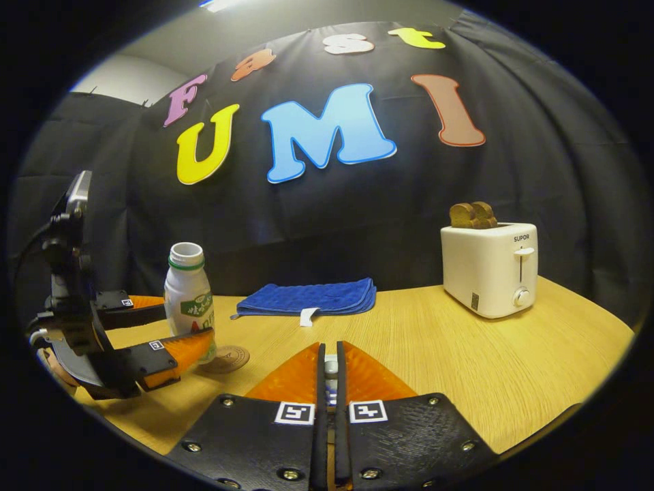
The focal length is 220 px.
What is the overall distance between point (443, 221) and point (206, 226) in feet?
2.249

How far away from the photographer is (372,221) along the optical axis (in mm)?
543

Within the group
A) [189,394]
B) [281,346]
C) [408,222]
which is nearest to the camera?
[189,394]

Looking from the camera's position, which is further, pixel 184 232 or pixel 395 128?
pixel 184 232

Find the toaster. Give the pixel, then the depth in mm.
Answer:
(490, 269), 247 mm

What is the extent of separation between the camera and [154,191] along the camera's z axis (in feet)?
1.892

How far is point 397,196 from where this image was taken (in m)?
0.521

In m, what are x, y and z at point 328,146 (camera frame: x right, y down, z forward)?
(0.003, -0.291, 0.519)

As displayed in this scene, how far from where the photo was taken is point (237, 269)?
2.091 ft

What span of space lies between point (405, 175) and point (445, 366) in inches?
19.12

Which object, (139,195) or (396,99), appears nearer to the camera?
(396,99)

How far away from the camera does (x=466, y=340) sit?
22.4 cm

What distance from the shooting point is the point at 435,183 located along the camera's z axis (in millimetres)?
497

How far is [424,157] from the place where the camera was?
1.614ft

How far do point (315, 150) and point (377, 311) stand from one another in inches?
18.44

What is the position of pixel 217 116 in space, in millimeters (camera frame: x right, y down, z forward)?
(-356, -485, 534)

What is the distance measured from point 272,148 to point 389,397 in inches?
24.79

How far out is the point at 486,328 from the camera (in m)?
0.235
